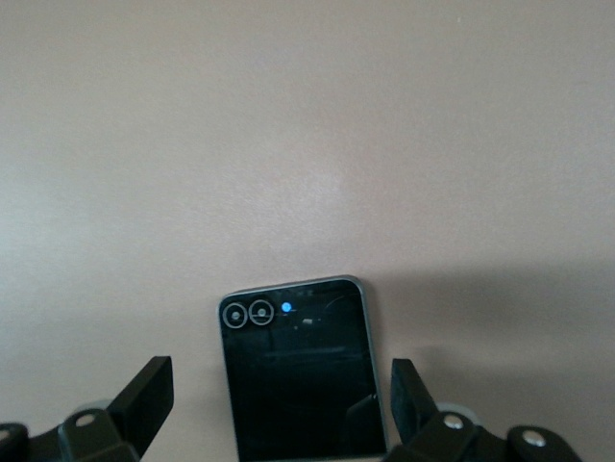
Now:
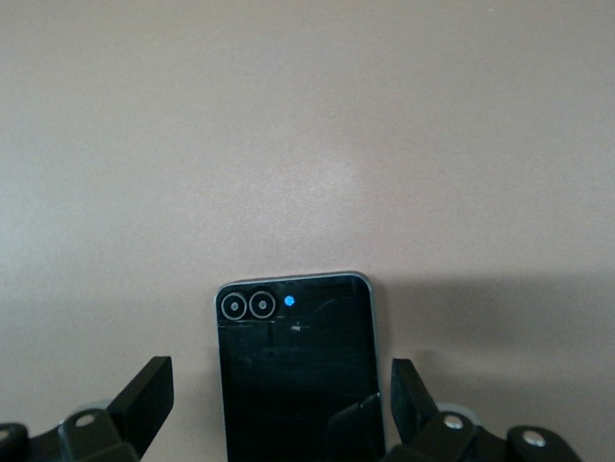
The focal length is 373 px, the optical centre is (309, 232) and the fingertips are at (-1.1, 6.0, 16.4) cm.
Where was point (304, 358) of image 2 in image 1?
[304, 360]
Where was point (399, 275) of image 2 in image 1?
[389, 276]
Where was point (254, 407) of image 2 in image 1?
[260, 409]
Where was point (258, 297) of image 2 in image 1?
[257, 306]
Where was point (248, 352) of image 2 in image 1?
[251, 358]
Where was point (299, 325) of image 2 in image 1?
[297, 329]
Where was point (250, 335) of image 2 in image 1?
[252, 342]
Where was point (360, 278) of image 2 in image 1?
[352, 282]
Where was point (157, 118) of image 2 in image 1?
[153, 142]
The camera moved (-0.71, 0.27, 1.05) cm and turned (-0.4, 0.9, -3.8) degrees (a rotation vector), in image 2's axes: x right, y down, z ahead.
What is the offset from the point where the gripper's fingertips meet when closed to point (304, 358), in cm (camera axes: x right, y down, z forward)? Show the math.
In image 1: (304, 360)
Lens distortion: small
Corrected for the turn = (304, 360) rotated by (0.4, -0.9, 3.8) degrees = (290, 356)
Parallax in x = 290 - 304 = -14 px
Pixels from centre = 290 - 309 = -19 px
Depth = (focal length * move right - pixels from centre * move ahead) / parallax = (373 * (-0.71) - (-19) * 1.05) / (-14) = (-264.83 - (-19.95)) / (-14) = -244.88 / (-14) = 17.5 cm
Right of the camera = (x - centre x) * depth / focal length = (304 - 309) * 17.5 / 373 = -0.2 cm
Down from the camera = (y - centre y) * depth / focal length = (358 - 232) * 17.5 / 373 = 5.9 cm
Offset = (right, down, depth) - fingertips = (-0.2, 5.9, 17.5) - (-1.1, 6.0, 16.4) = (0.9, -0.1, 1.1) cm
Between the fingers? maybe
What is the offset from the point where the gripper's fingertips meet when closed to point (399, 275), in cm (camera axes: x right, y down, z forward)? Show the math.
In image 1: (389, 276)
Lens distortion: small
Corrected for the turn = (389, 276) rotated by (0.4, -0.9, 3.8) degrees = (380, 278)
Parallax in x = 380 - 399 = -19 px
Pixels from centre = 380 - 309 = 71 px
Depth = (focal length * move right - pixels from centre * move ahead) / parallax = (373 * (-0.71) - 71 * 1.05) / (-19) = (-264.83 - 74.55) / (-19) = -339.38 / (-19) = 17.9 cm
Right of the camera = (x - centre x) * depth / focal length = (399 - 309) * 17.9 / 373 = 4.3 cm
Down from the camera = (y - centre y) * depth / focal length = (275 - 232) * 17.9 / 373 = 2.1 cm
Offset = (right, down, depth) - fingertips = (4.3, 2.1, 17.9) - (-1.1, 6.0, 16.4) = (5.4, -3.9, 1.5) cm
Between the fingers? no
